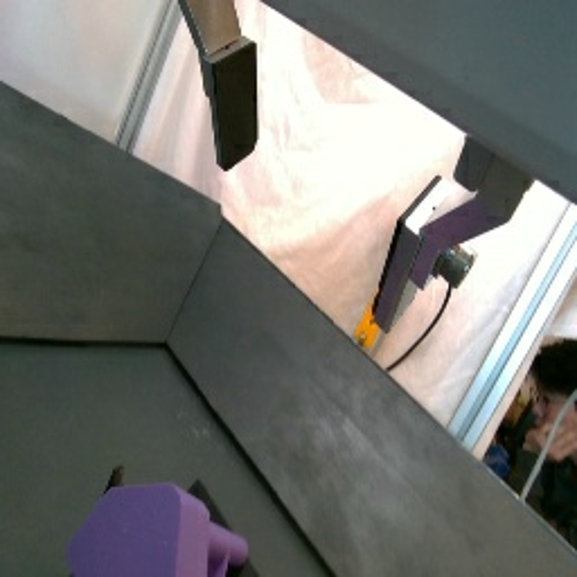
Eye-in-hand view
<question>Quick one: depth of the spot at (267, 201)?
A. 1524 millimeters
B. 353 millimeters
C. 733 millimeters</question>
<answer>C.</answer>
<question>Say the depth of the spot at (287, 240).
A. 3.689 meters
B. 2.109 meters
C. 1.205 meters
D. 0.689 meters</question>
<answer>D.</answer>
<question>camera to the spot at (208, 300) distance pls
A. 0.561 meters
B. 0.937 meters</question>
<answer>A.</answer>
